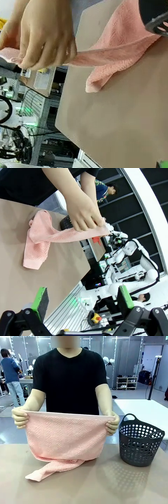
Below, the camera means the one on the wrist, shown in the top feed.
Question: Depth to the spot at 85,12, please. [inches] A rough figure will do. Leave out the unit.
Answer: 48

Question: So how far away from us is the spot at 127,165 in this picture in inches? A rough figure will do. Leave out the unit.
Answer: 26

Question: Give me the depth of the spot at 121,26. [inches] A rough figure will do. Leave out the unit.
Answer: 29

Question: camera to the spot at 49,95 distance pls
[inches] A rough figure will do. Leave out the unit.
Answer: 84

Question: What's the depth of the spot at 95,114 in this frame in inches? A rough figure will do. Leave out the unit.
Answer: 35

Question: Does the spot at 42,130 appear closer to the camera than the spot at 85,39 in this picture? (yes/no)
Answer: No

